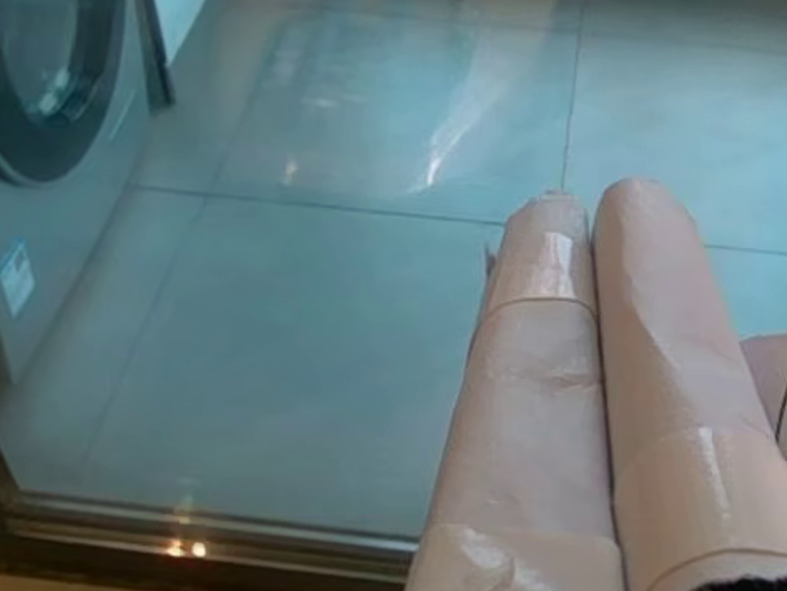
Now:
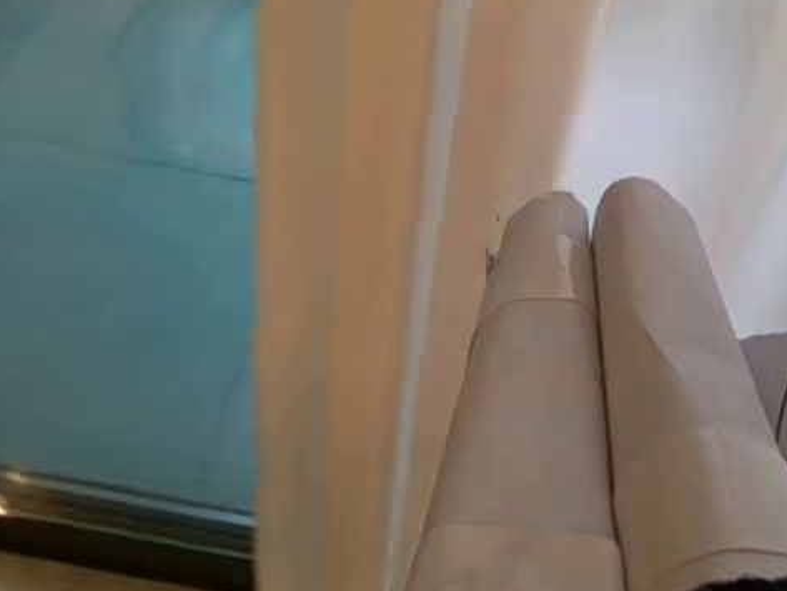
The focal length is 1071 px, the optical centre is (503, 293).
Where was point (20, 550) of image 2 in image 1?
out of view
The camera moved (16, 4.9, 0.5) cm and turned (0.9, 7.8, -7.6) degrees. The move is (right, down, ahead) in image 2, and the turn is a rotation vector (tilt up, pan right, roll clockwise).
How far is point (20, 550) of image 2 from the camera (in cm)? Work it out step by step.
In image 1: out of view, so can't triangulate
Depth ≈ 120.8 cm
